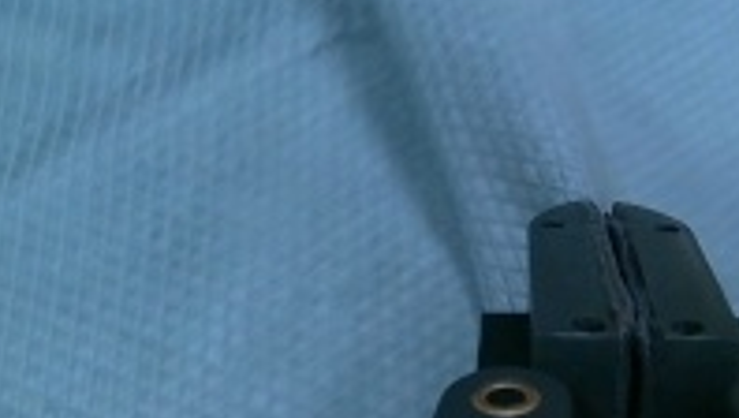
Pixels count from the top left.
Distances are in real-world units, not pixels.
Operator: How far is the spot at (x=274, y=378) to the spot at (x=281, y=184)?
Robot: 2.7 centimeters.
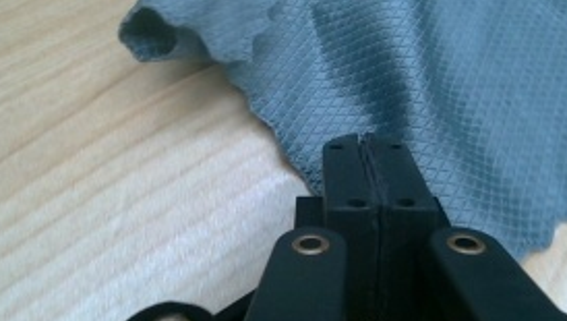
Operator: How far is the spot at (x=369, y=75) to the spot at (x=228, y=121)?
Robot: 4.1 centimeters.
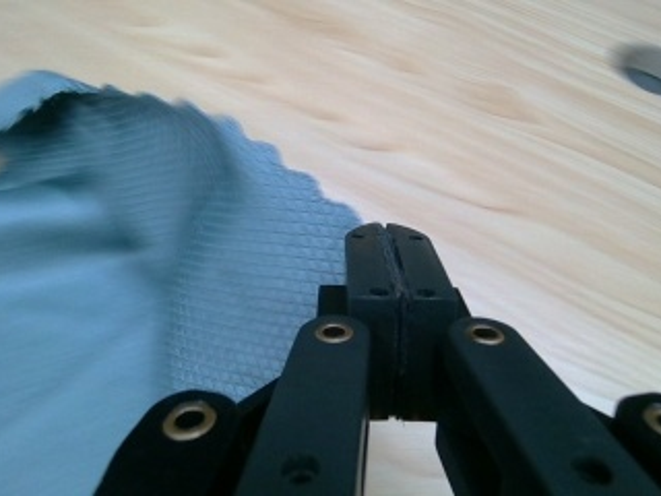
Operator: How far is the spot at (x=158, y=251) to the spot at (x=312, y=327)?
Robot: 11.8 centimeters.
